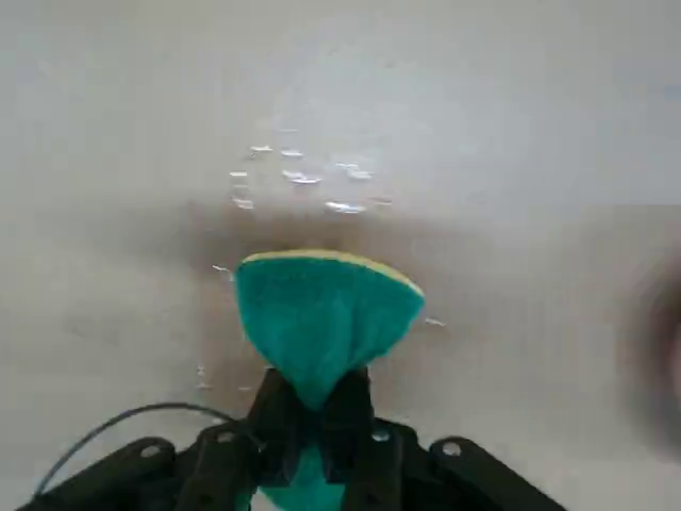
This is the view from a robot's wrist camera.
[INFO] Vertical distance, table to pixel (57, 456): 0.0 inches.
